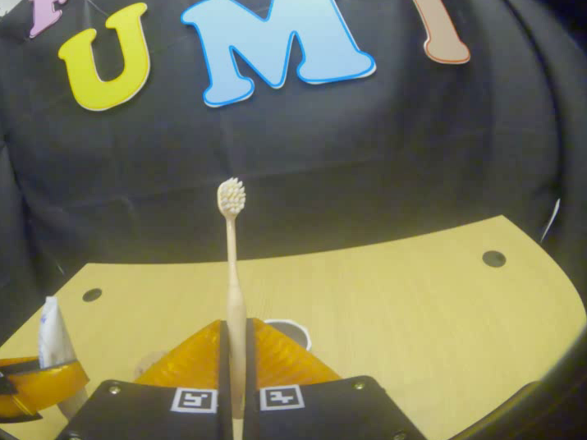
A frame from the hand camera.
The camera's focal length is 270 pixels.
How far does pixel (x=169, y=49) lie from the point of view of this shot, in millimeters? 417 mm.
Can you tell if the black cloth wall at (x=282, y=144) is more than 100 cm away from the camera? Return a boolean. False
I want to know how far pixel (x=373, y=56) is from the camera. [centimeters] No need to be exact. I'd estimate 39 cm.
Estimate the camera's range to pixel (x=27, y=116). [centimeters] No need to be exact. It's about 43 cm away.
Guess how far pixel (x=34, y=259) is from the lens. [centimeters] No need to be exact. Pixel (x=34, y=259) sits about 53 cm away.
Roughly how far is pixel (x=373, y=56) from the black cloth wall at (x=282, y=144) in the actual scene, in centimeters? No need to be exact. Roughly 28 cm in a straight line.
